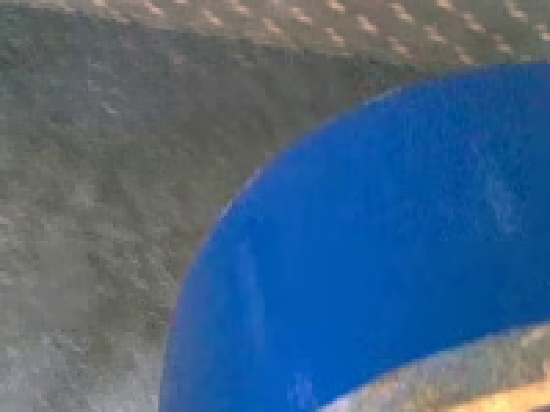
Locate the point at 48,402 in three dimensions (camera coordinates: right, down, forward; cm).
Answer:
(-9.3, 8.0, 36.2)

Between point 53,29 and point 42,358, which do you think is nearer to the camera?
point 42,358

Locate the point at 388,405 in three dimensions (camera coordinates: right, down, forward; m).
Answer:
(0.008, 0.015, 0.070)

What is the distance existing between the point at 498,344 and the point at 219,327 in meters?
0.029

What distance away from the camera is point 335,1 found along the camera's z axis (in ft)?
1.157

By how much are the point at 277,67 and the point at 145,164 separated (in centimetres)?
7.0

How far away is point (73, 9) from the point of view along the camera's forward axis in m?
0.404

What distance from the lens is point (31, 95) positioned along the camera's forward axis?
1.300 ft

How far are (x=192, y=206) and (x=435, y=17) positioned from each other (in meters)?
0.121

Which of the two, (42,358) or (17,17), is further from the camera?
(17,17)

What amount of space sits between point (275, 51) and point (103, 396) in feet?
0.529

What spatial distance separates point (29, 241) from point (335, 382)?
32.8 centimetres

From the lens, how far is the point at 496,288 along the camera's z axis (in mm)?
71

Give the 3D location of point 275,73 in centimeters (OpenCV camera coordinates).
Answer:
(-0.1, -5.6, 38.7)

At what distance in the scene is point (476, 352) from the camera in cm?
6.9

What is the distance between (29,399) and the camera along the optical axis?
36.3cm

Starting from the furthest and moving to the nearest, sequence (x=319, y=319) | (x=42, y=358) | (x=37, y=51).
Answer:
1. (x=37, y=51)
2. (x=42, y=358)
3. (x=319, y=319)

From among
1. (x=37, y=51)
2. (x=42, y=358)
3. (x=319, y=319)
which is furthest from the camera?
(x=37, y=51)

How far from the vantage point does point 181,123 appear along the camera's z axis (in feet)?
1.267

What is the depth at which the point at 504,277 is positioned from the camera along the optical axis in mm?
72

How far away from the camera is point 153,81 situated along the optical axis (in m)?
0.392
